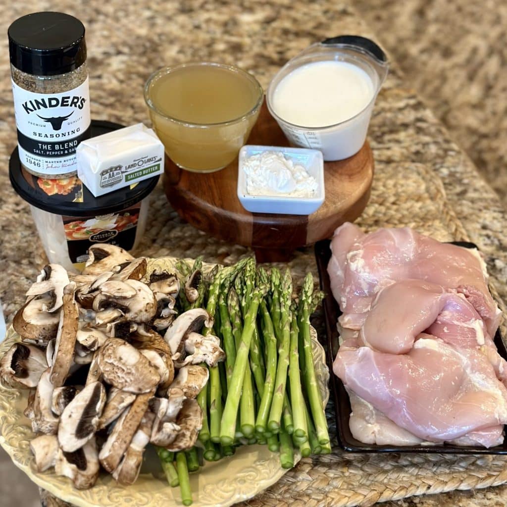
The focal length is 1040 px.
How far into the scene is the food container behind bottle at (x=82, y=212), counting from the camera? 0.832 meters
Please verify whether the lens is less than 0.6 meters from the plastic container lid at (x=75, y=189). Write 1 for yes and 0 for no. 0
